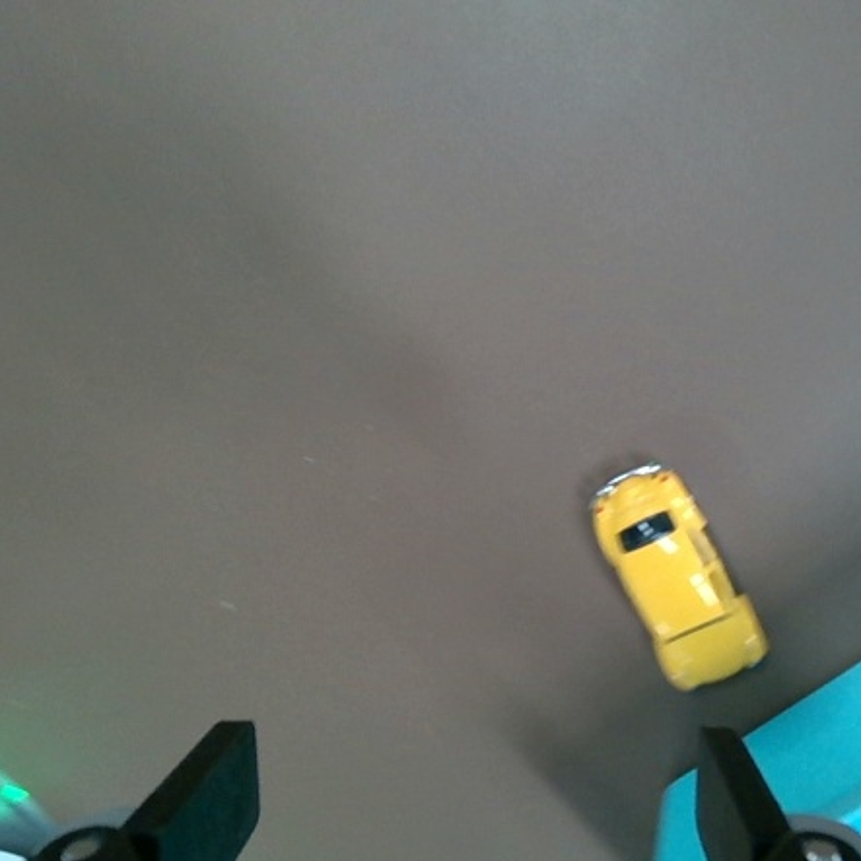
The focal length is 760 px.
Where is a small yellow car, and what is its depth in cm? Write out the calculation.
Location: (704, 622)
Edges: (624, 472), (727, 677)
Size in pixels = √((727 - 624)² + (677 - 472)²) = 229 px
Physical size ≈ 10.7 cm
Distance = focal length · physical size / size in pixels = 760 · 10.7 / 229 = 35.5 cm
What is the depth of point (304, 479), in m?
0.379
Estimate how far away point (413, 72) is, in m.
0.330
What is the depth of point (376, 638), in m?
0.392
